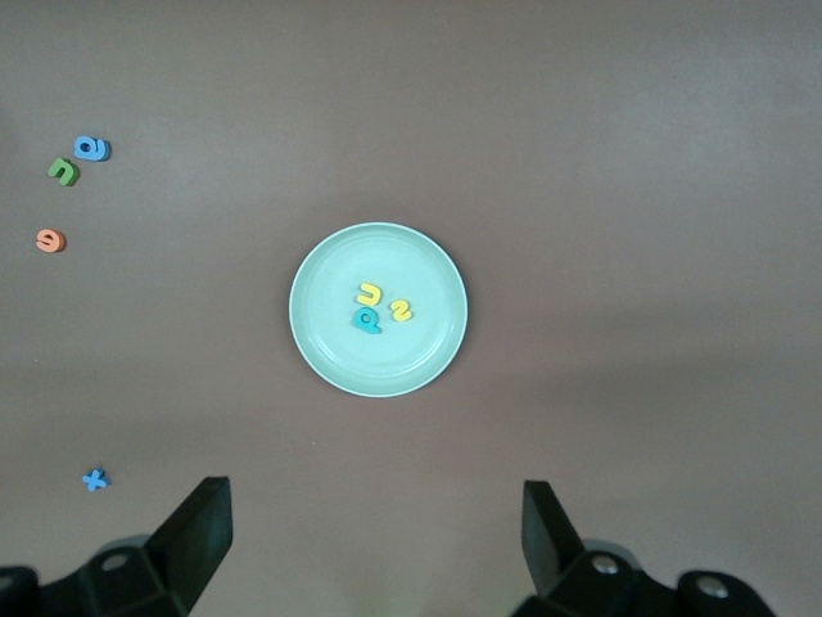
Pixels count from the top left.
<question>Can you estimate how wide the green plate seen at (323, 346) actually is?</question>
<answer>199 mm.</answer>
